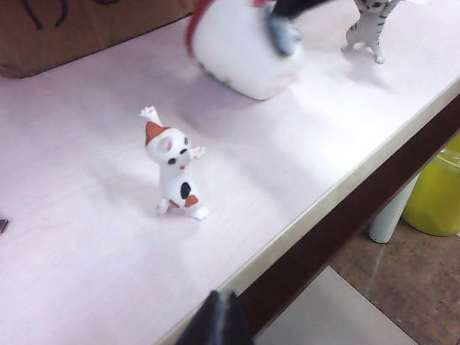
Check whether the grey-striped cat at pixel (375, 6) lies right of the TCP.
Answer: yes
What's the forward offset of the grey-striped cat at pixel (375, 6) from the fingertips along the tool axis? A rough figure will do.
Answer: 21 centimetres
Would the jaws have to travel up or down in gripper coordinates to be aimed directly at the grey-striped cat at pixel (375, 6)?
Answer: up
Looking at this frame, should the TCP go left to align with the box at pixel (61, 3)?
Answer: yes
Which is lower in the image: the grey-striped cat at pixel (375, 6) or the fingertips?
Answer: the fingertips
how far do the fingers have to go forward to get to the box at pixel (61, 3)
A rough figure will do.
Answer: 23 centimetres
